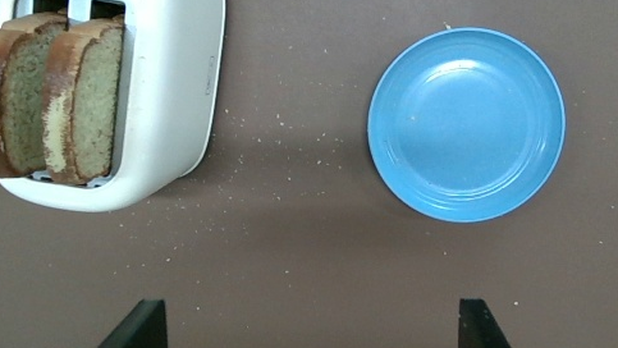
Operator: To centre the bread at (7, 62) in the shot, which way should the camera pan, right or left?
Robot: left
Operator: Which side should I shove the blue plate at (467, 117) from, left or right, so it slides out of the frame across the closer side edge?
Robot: left
